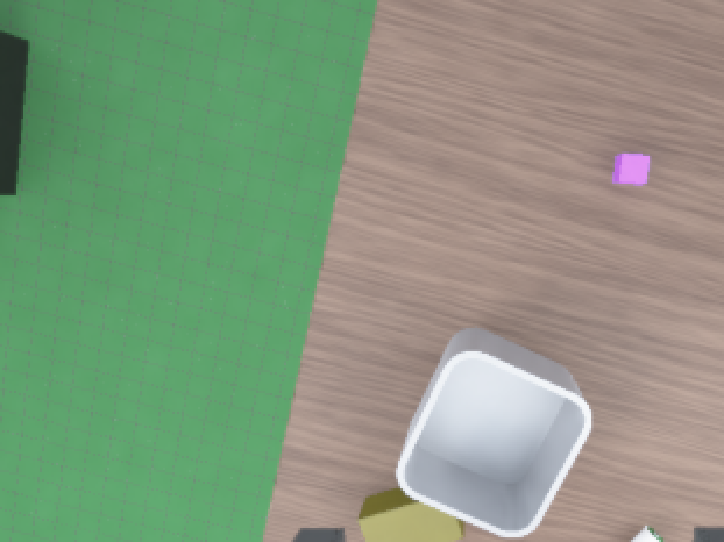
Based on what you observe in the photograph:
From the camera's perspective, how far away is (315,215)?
138.5 cm

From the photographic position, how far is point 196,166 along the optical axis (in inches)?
56.21

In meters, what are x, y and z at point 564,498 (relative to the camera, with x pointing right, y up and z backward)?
(0.176, -0.198, -0.455)

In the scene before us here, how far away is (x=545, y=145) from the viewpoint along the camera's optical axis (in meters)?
0.427

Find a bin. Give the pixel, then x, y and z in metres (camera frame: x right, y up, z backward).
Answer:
(494, 433), at (0.113, -0.138, -0.458)

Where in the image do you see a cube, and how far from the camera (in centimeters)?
[632, 168], 39.7 centimeters

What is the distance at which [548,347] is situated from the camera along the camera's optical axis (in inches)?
17.46

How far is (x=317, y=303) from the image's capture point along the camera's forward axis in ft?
1.568

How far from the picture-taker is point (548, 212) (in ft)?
1.417

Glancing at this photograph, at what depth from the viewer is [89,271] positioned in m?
1.513

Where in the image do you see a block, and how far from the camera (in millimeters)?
(403, 524), 446 millimeters

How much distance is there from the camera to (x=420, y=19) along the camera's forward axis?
1.432 feet
